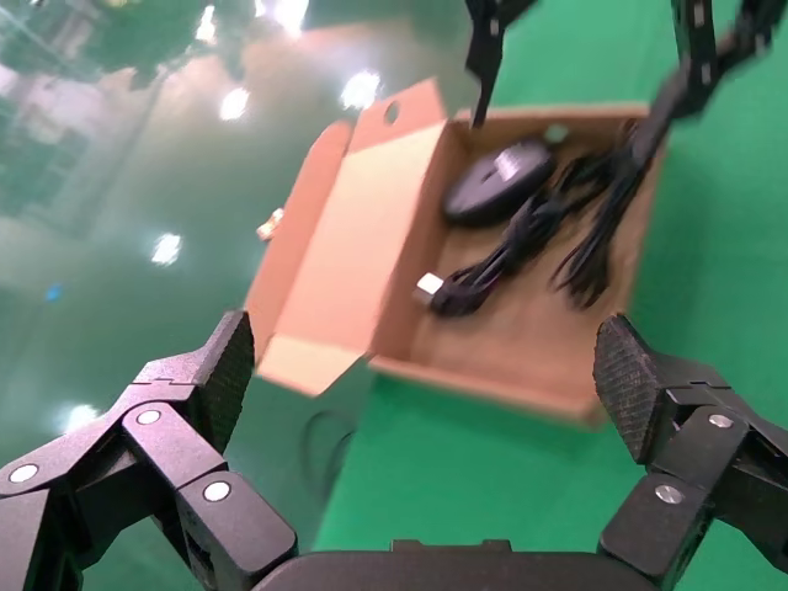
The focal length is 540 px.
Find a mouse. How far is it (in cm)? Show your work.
Pixel: (495, 180)
Endpoints: (457, 224), (542, 139)
Apparent size = sqrt((542 - 457)**2 + (224 - 139)**2) = 120 px
Actual size ~ 10.2 cm
Depth = focal length * actual size / apparent size = 540 * 10.2 / 120 = 45.9 cm
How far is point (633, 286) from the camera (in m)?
0.392
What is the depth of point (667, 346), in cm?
37.6
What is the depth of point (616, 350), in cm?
14.6
